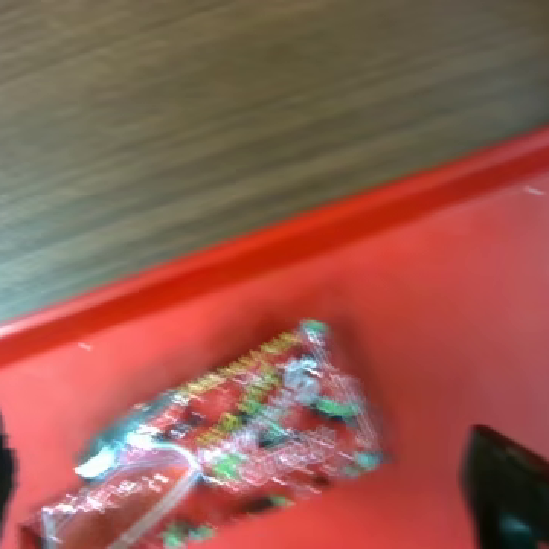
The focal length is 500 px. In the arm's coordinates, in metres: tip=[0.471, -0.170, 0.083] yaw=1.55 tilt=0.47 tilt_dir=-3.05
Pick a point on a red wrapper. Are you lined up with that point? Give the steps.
Red wrapper: at (241, 443)
Going straight down, the gripper lands at: (248, 371)
Gap right in the image: about -0.001 m
Gap up in the image: about -0.026 m
Image right, in the arm's axes = (cos(yaw), sin(yaw)) = (cos(1.55), sin(1.55)) = (0.021, 1.000)
Image up, in the arm's axes = (-sin(yaw), cos(yaw)) = (-1.000, 0.021)
Move = gap right * image right + gap up * image up = -0.001 * (0.021, 1.000) + (-0.026) * (-1.000, 0.021) = (0.026, -0.002) m
Target = tip + move = (0.471, -0.170) + (0.026, -0.002) = (0.497, -0.172) m
Distance to move = sqrt(0.026^2 + (-0.002)^2) = 0.026 m
Lined up (within 0.02 m)? 0.026 >= 0.02, so no
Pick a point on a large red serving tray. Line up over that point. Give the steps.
Large red serving tray: at (508, 279)
Going straight down, the gripper lands at: (248, 371)
Gap right in the image: about 0.095 m
Gap up in the image: about 0.034 m
Image right, in the arm's axes = (cos(yaw), sin(yaw)) = (cos(1.55), sin(1.55)) = (0.021, 1.000)
Image up, in the arm's axes = (-sin(yaw), cos(yaw)) = (-1.000, 0.021)
Move = gap right * image right + gap up * image up = 0.095 * (0.021, 1.000) + 0.034 * (-1.000, 0.021) = (-0.032, 0.096) m
Target = tip + move = (0.471, -0.170) + (-0.032, 0.096) = (0.439, -0.074) m
Distance to move = sqrt((-0.032)^2 + 0.096^2) = 0.101 m
Lined up already (within 0.02 m)? 0.101 >= 0.02, so no
